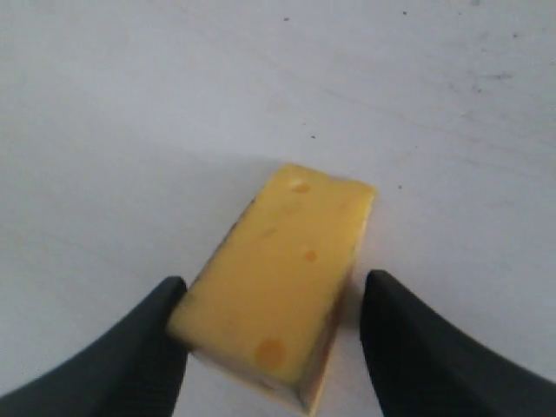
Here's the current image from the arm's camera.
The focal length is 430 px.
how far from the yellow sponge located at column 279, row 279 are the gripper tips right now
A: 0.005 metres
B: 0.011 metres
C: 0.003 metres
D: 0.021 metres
D: 0.021 metres

